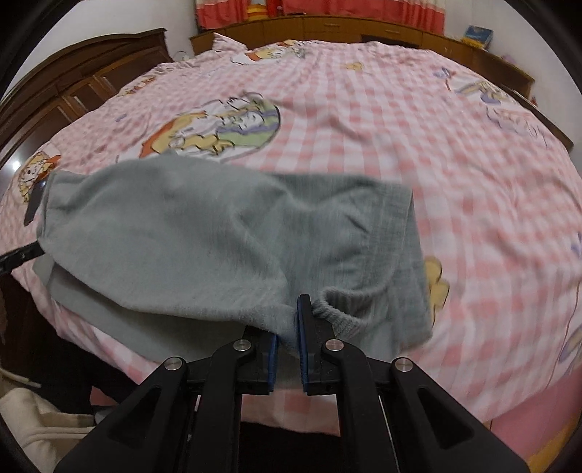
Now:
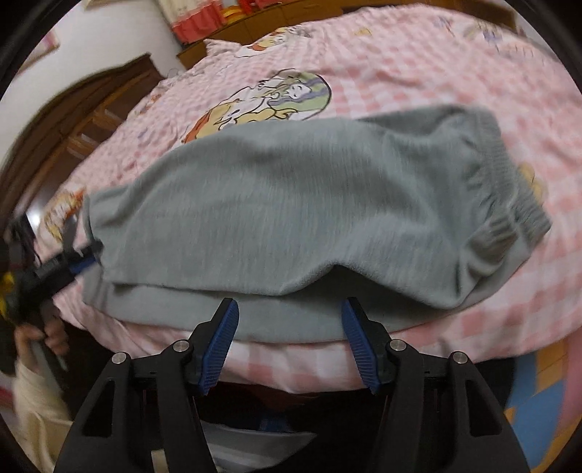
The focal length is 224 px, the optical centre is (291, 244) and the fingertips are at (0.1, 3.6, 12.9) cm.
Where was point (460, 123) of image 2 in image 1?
[360, 199]
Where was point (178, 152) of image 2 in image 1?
[122, 167]
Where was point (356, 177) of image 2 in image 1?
[219, 235]
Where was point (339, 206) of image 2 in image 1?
[203, 257]
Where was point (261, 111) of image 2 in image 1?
[207, 136]
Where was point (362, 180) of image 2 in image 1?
[223, 239]
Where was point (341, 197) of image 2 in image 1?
[206, 249]
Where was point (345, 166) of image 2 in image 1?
[214, 222]
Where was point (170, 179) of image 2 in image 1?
[110, 188]
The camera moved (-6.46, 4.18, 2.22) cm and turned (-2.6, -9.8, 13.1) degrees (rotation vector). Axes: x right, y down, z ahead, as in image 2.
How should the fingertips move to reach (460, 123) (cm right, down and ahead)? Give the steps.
In image 1: (360, 199)
Lens distortion: too large to triangulate
Depth ≈ 12.0 cm
Right of the camera ≈ 13.4 cm
Down from the camera ≈ -9.6 cm
Offset = (right, down, depth) - fingertips = (13.4, -9.6, 12.0) - (0.1, 3.6, 12.9) = (13.3, -13.2, -0.9) cm
Would closing now pinch that exact spot? no
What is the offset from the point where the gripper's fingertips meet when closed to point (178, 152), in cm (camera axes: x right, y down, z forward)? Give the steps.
In image 1: (122, 167)
Lens distortion: too large to triangulate
Depth ≈ 21.7 cm
Right of the camera ≈ -13.0 cm
Down from the camera ≈ -10.5 cm
Offset = (right, down, depth) - fingertips = (-13.0, -10.5, 21.7) - (0.1, 3.6, 12.9) = (-13.1, -14.1, 8.8) cm
Would closing now pinch that exact spot? no
